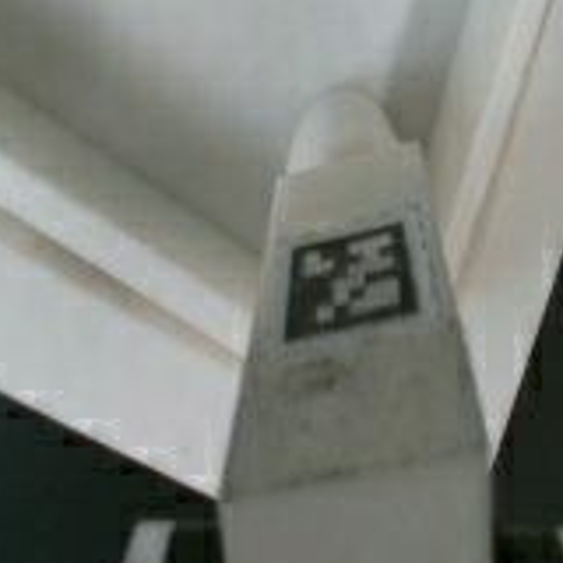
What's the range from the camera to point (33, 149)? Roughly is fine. 5 inches
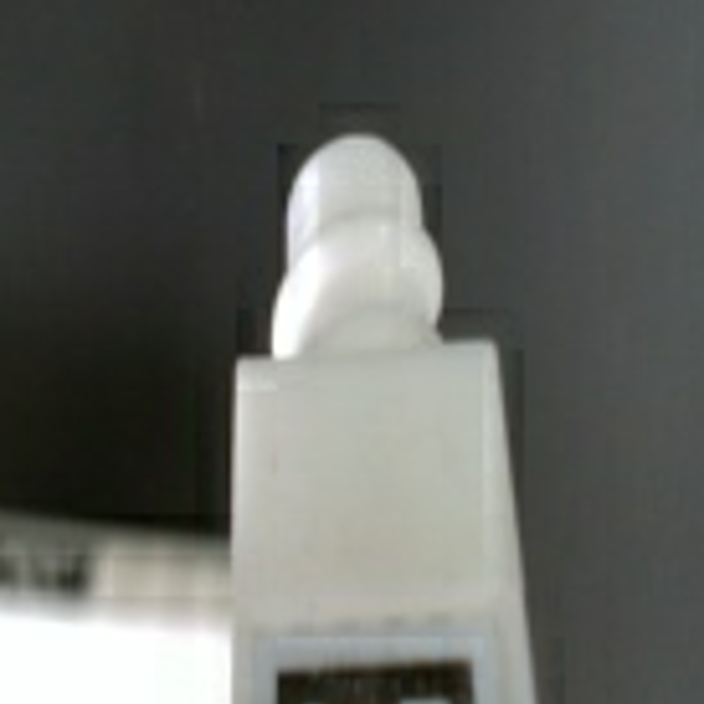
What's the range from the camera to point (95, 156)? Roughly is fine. 7 inches
